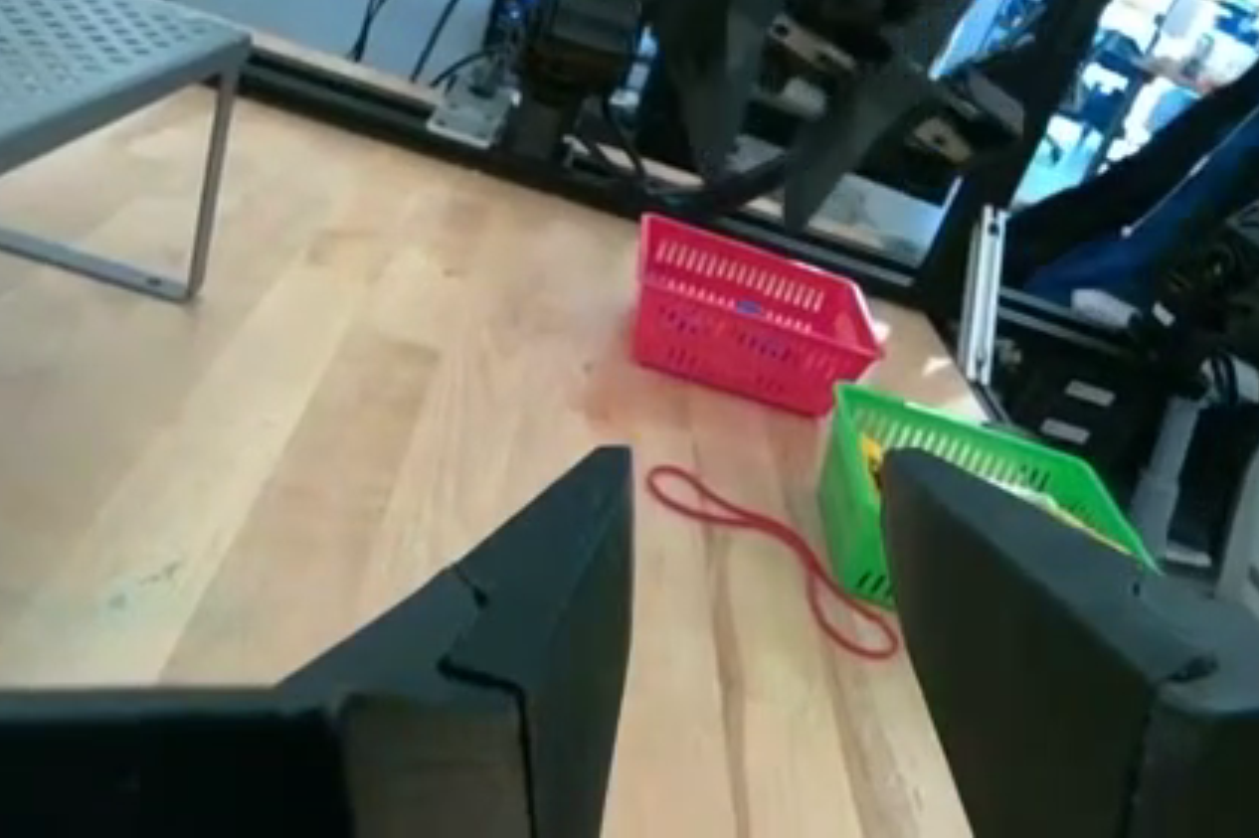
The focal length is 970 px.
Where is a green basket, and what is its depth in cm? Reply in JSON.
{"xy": [1060, 481], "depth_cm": 51.3}
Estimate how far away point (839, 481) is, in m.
0.48
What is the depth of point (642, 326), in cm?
55.9
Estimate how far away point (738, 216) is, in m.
0.84
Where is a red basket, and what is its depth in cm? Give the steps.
Location: (756, 326)
Edges: (639, 286), (868, 362)
Size in pixels = √((868 - 639)² + (362 - 286)²) = 241 px
Actual size ≈ 14.1 cm
Distance from the camera = focal length × actual size / size in pixels = 970 × 14.1 / 241 = 56.8 cm
